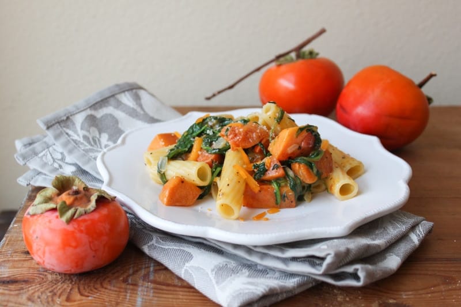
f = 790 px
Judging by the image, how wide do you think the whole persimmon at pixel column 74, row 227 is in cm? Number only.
6.8
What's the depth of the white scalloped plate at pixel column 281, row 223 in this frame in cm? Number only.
54.3
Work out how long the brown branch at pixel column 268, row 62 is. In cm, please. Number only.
13.8
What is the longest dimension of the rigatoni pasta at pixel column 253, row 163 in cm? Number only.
16.5
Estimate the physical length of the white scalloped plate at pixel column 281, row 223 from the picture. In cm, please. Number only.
22.0
